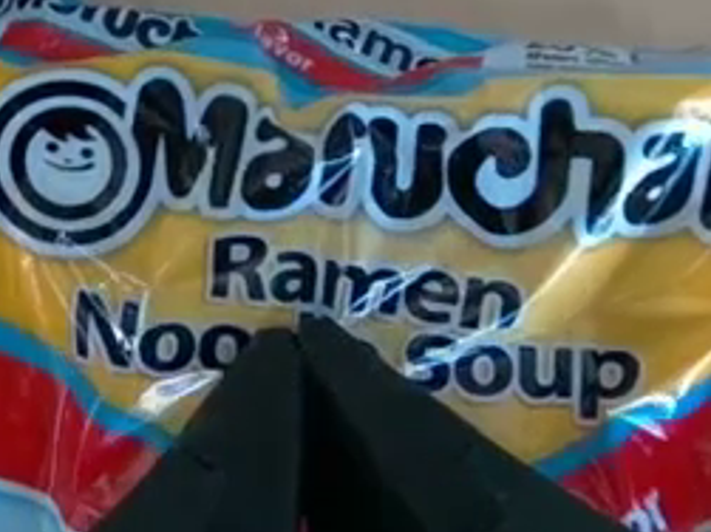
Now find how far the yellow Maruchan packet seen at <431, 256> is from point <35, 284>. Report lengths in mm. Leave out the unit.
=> 45
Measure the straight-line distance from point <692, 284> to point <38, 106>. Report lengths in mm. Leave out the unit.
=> 75
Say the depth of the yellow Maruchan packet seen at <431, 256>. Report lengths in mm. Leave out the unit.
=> 105
